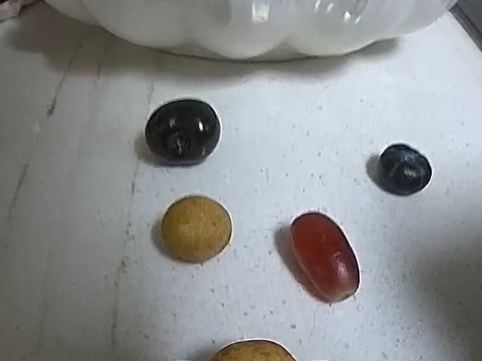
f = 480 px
<question>If this image were projected onto a see-through screen, is the red grape located at <325, 256> on the right or left for viewers on the projector's side?</question>
<answer>right</answer>
<question>Counting pixel rows from the top of the image, which of the smaller tan fruit located at <195, 228> or the blue-black berry has the higher row index?</question>
<answer>the smaller tan fruit</answer>
<question>Which side of the blue-black berry do I nudge, right or left, so it ends up closer to the middle of the image?</question>
<answer>right</answer>
<question>Suppose the picture is mirrored left-to-right. Is the smaller tan fruit located at <195, 228> then to the left or right of the blue-black berry?</question>
<answer>right</answer>
